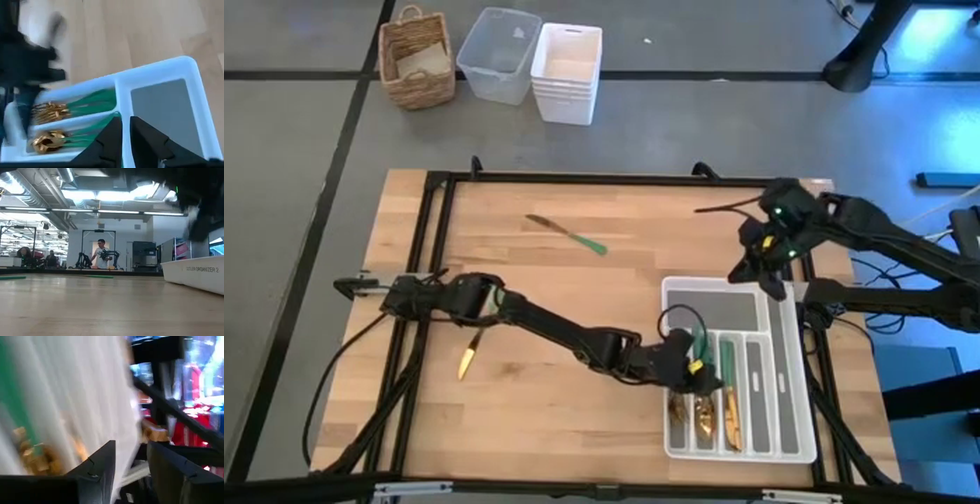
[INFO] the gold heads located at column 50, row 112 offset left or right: 13.1 centimetres to the left
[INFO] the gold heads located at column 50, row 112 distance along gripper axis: 24.3 centimetres
